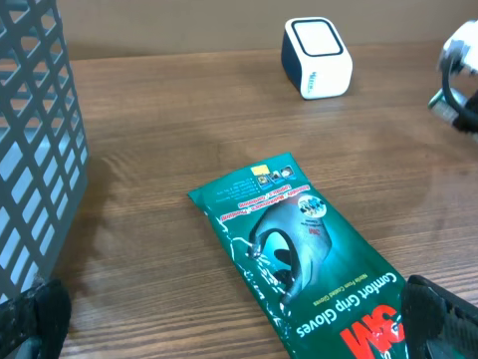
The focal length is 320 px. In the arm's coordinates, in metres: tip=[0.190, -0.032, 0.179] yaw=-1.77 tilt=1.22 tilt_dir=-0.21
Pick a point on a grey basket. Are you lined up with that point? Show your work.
Grey basket: pixel (2, 148)
Spot straight below the gripper: below the image
Offset right in the image ≈ -0.140 m
Offset up in the image ≈ 0.105 m
Image right, in the arm's axes = (cos(yaw), sin(yaw)) = (cos(-1.77), sin(-1.77)) = (-0.198, -0.980)
Image up, in the arm's axes = (-sin(yaw), cos(yaw)) = (0.980, -0.198)
Move = offset right · image right + offset up · image up = -0.140 · (-0.198, -0.980) + 0.105 · (0.980, -0.198) = (0.131, 0.116) m
Target = tip + move = (0.190, -0.032) + (0.131, 0.116) = (0.321, 0.084) m
Distance to move = √(0.131² + 0.116²) = 0.175 m
Lined up (within 0.02 m)? 0.175 ≥ 0.02, so no
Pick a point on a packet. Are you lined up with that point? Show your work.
Packet: pixel (326, 285)
Spot straight below the gripper: below the image
Offset right in the image ≈ 0.088 m
Offset up in the image ≈ 0.091 m
Image right, in the arm's axes = (cos(yaw), sin(yaw)) = (cos(-1.77), sin(-1.77)) = (-0.198, -0.980)
Image up, in the arm's axes = (-sin(yaw), cos(yaw)) = (0.980, -0.198)
Move = offset right · image right + offset up · image up = 0.088 · (-0.198, -0.980) + 0.091 · (0.980, -0.198) = (0.072, -0.104) m
Target = tip + move = (0.190, -0.032) + (0.072, -0.104) = (0.262, -0.136) m
Distance to move = √(0.072² + (-0.104)²) = 0.126 m
Lined up (within 0.02 m)? 0.126 ≥ 0.02, so no
